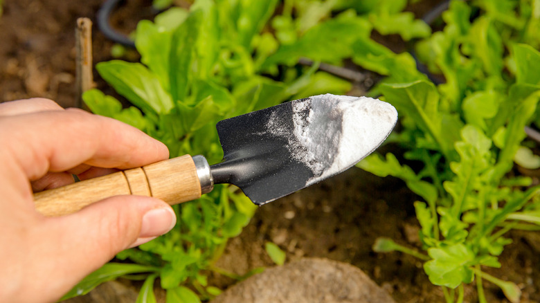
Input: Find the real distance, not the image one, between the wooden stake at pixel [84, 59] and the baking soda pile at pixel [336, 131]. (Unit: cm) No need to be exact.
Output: about 18 cm
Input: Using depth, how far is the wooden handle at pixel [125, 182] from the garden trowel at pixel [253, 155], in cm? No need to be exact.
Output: about 7 cm
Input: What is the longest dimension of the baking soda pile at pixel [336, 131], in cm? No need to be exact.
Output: about 6 cm
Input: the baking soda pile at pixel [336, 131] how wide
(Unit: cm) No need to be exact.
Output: about 4 cm
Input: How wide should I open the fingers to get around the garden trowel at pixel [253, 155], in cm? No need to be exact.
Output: about 5 cm
